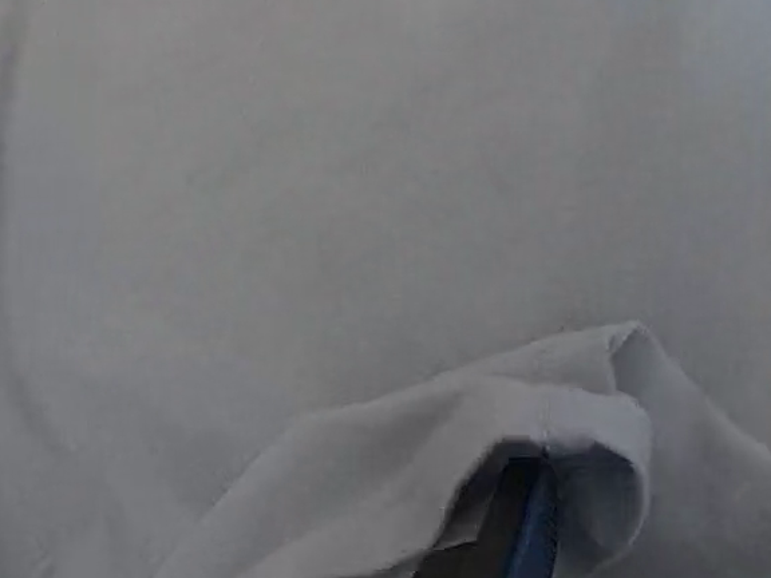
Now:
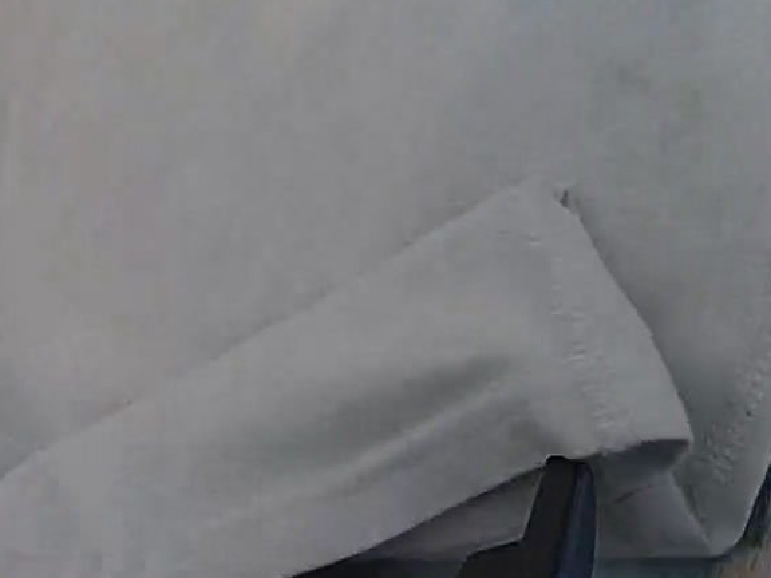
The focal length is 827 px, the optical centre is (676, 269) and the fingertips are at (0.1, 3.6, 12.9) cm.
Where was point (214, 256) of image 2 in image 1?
[304, 263]
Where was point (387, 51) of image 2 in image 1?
[537, 71]
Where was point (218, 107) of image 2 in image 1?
[312, 93]
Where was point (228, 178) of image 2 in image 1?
[323, 178]
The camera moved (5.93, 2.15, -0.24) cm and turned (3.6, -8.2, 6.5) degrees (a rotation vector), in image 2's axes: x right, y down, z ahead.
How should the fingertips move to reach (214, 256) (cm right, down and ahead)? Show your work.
In image 1: (304, 263)
Lens distortion: too large to triangulate
Estimated depth ≈ 17.3 cm
Right of the camera ≈ -10.9 cm
Down from the camera ≈ -0.3 cm
Offset = (right, down, depth) - fingertips = (-10.9, -0.3, 17.3) - (0.1, 3.6, 12.9) = (-11.0, -3.9, 4.4) cm
Between the fingers? no
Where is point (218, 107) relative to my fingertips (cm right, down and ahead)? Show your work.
In image 1: (312, 93)
Lens distortion: too large to triangulate
Estimated depth ≈ 18.3 cm
Right of the camera ≈ -11.6 cm
Down from the camera ≈ -4.1 cm
Offset = (right, down, depth) - fingertips = (-11.6, -4.1, 18.3) - (0.1, 3.6, 12.9) = (-11.7, -7.7, 5.4) cm
Between the fingers? no
